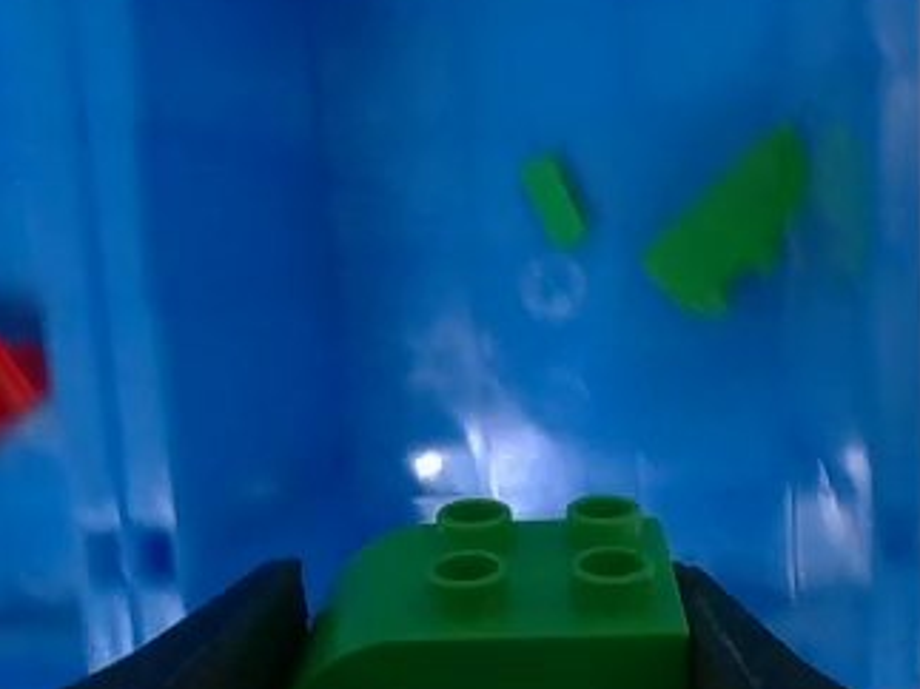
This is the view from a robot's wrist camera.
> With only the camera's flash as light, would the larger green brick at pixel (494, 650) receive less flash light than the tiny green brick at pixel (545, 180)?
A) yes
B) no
B
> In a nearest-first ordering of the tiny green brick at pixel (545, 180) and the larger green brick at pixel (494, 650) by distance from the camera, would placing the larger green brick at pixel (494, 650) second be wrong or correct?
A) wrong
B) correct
A
